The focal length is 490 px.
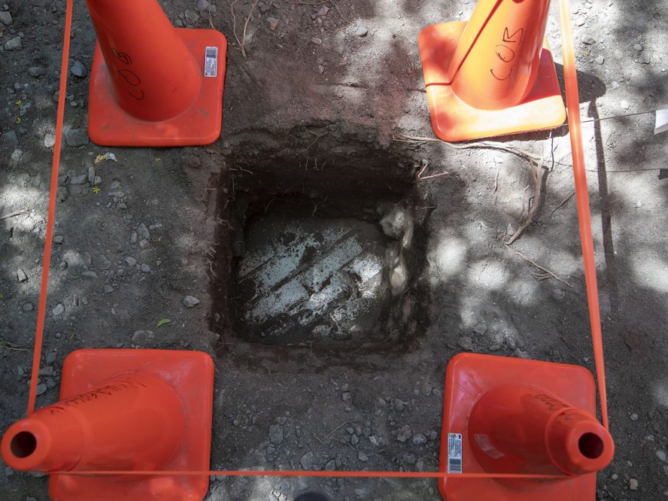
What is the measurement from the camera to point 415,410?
7.29ft

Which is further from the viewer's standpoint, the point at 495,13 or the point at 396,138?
the point at 396,138

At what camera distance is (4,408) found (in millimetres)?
2192

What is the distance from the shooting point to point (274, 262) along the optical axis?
3.14 meters

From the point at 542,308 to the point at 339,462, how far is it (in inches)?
47.0

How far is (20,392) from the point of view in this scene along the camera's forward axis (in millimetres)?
2208

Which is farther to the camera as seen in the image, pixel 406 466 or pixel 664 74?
pixel 664 74

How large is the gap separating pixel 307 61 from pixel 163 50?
74 cm

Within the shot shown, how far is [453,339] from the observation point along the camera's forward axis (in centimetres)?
232

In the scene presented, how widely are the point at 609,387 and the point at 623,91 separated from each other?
1.53 m

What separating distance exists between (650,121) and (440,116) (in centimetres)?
111

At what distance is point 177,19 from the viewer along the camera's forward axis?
2555 millimetres

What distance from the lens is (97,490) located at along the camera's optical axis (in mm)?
2026

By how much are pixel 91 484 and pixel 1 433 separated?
50 cm

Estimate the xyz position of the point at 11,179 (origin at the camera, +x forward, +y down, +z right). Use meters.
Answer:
(2.41, -0.35, -1.57)

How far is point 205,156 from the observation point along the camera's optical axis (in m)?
2.43

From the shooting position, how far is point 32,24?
2.56 meters

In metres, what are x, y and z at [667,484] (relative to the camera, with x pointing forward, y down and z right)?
(2.21, 1.05, 1.50)

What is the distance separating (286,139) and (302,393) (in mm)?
1259

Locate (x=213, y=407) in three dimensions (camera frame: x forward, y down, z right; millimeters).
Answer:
(2188, 696, -536)
